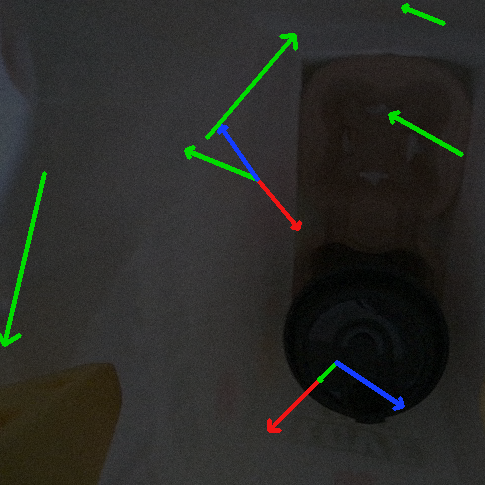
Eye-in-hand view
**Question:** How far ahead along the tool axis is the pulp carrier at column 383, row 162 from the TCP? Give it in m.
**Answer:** 0.222 meters.

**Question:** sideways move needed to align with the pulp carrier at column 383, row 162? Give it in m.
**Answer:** Right: 0.062 meters.

